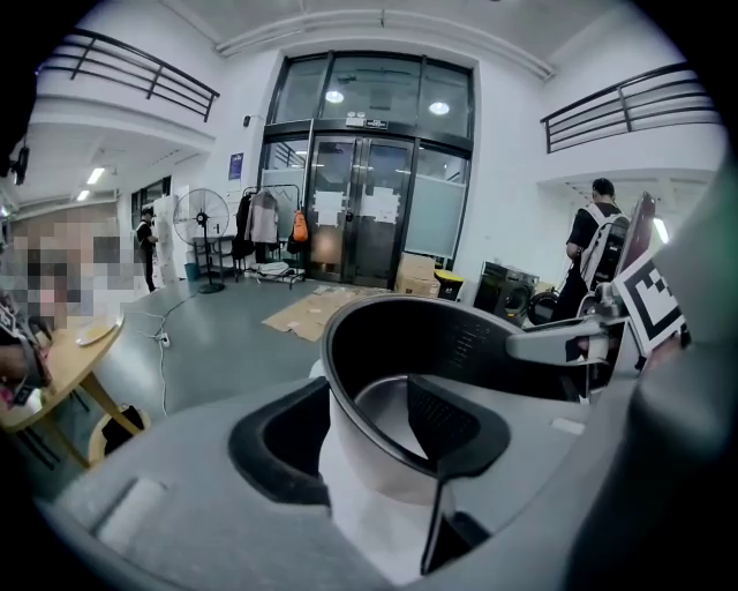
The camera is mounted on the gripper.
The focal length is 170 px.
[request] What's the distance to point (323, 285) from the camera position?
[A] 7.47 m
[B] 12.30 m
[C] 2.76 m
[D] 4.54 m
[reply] C
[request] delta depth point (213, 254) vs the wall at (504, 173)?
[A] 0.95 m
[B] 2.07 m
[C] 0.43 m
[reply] C
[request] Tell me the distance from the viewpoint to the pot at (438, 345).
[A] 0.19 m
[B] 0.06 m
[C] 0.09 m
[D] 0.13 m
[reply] A
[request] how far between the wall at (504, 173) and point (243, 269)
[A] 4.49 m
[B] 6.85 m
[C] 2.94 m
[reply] A
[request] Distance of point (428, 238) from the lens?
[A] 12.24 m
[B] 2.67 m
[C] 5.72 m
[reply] B
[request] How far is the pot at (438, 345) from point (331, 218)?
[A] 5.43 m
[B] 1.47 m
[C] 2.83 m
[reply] C
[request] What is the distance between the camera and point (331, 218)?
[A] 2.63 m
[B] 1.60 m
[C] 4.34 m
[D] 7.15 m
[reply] A
